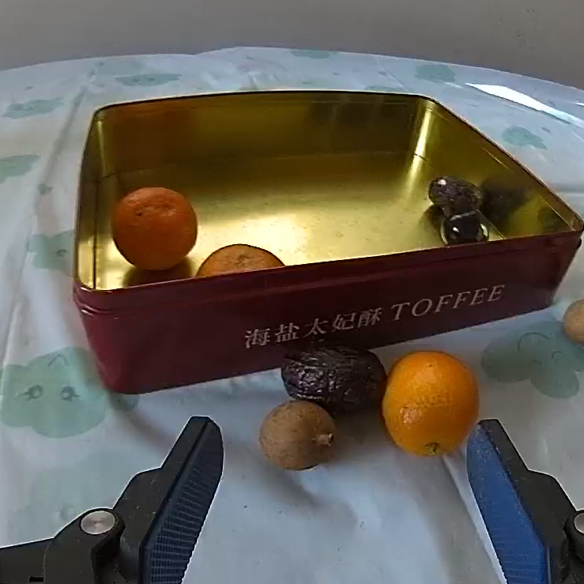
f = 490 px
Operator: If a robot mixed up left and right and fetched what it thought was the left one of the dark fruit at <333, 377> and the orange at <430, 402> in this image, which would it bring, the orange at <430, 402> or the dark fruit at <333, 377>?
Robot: the orange
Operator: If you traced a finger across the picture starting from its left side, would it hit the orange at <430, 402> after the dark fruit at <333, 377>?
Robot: yes
